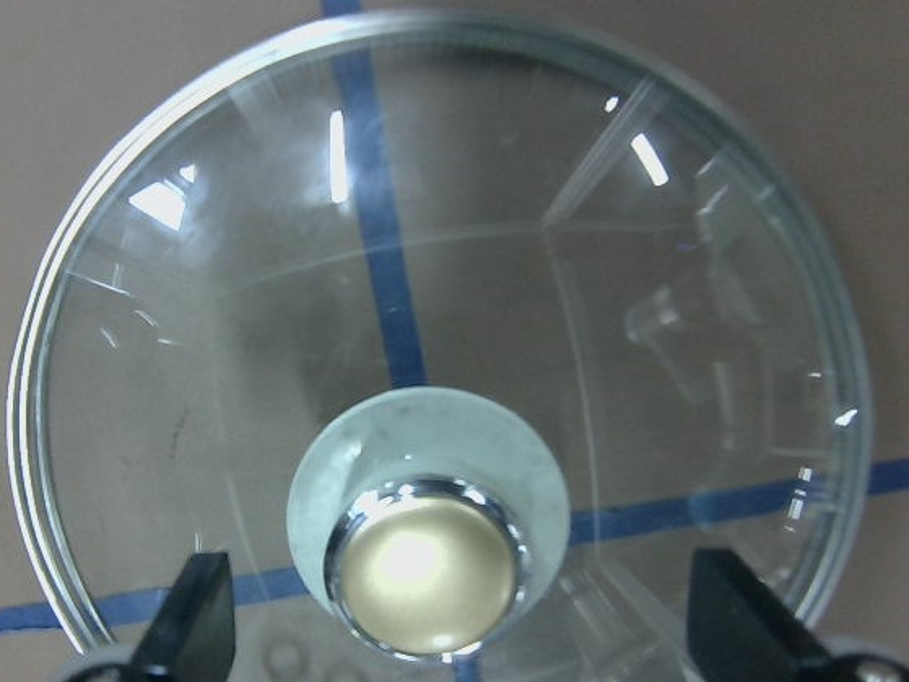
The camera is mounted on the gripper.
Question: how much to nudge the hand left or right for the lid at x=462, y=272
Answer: 0.3 centimetres right

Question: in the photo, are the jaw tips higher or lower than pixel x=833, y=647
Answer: higher

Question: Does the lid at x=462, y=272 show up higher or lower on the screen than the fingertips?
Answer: higher

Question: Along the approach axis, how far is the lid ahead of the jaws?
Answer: 5.9 centimetres

